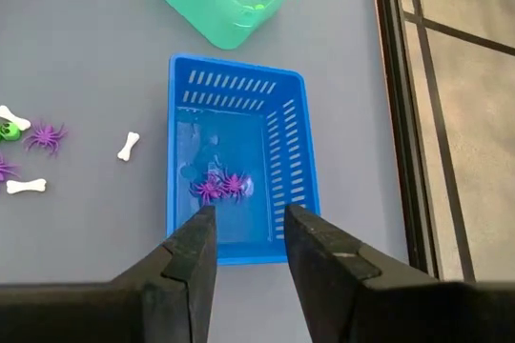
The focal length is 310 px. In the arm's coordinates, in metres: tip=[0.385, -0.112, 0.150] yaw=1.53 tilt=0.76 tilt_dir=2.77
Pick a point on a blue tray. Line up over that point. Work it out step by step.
Blue tray: at (295, 151)
Where the gripper would land: (175, 257)
Offset right in the picture ≈ 0.088 m
Offset up in the picture ≈ 0.084 m
Picture right, in the arm's axes = (cos(yaw), sin(yaw)) = (cos(1.53), sin(1.53)) = (0.041, 0.999)
Picture up, in the arm's axes = (-sin(yaw), cos(yaw)) = (-0.999, 0.041)
Move = offset right × picture right + offset up × picture up = 0.088 × (0.041, 0.999) + 0.084 × (-0.999, 0.041) = (-0.080, 0.091) m
New position = tip + move = (0.385, -0.112) + (-0.080, 0.091) = (0.305, -0.021) m
Length of the move = √((-0.080)² + 0.091²) = 0.121 m
Lined up already (within 0.02 m)? 0.121 ≥ 0.02, so no
